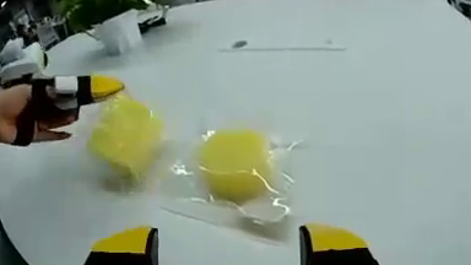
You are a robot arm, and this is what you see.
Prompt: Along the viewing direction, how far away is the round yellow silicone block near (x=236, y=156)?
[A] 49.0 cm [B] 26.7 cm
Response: B

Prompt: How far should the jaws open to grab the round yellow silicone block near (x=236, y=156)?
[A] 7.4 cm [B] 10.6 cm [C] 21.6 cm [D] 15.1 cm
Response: A

